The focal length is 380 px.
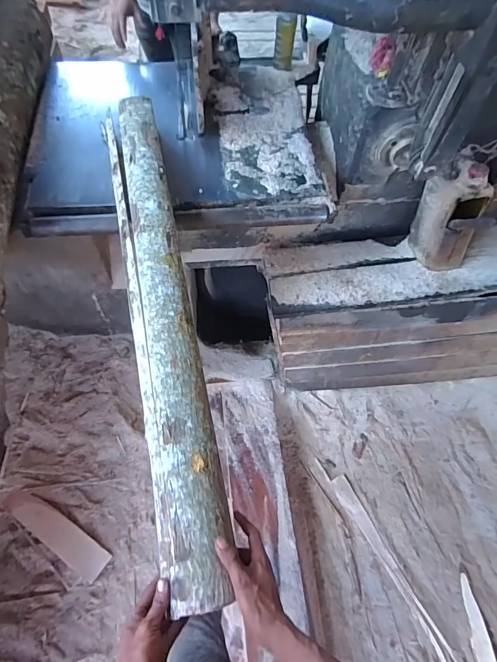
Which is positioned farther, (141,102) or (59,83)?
(59,83)

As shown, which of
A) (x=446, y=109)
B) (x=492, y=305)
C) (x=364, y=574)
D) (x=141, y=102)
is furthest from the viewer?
(x=364, y=574)

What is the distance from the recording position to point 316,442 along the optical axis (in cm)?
161.3

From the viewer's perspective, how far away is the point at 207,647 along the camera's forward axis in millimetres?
674

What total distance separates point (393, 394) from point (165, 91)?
1.662m

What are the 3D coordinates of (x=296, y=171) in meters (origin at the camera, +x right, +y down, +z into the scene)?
(0.128, -0.429, 1.037)

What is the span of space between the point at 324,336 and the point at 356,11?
0.821 metres

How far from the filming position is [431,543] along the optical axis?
1431 mm

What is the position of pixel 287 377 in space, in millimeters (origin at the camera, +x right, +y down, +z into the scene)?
(155, 189, 1521)

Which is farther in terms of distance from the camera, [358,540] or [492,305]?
[358,540]

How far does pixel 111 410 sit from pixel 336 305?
3.068 ft

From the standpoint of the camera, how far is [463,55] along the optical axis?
2.310 feet

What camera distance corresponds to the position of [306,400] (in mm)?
1650

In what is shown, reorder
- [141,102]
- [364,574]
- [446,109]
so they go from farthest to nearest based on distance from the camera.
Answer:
[364,574] → [141,102] → [446,109]

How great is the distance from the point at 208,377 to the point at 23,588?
36.34 inches

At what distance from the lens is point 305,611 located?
1.181 meters

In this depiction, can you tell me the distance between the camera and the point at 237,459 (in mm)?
1415

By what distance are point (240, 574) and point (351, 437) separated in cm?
124.6

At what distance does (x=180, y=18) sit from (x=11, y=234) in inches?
26.57

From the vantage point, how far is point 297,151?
107.6cm

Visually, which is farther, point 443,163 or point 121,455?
point 121,455

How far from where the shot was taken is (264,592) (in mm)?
490

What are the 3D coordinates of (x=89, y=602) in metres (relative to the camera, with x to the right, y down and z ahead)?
(-0.495, 0.848, 1.152)
